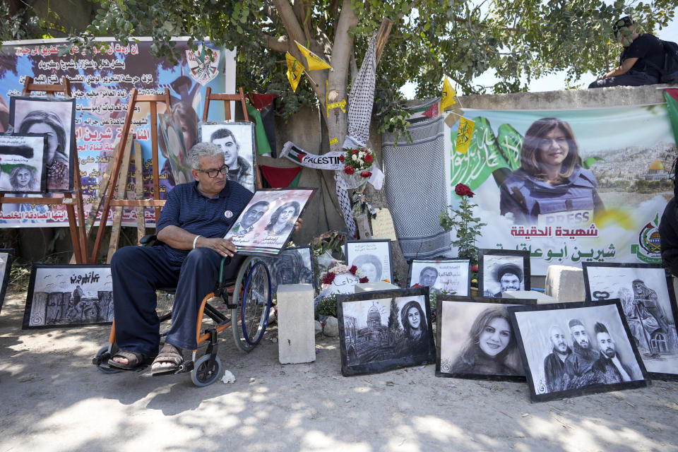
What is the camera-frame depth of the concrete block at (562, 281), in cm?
332.6
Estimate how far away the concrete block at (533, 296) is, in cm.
298.0
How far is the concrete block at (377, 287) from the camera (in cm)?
325.0
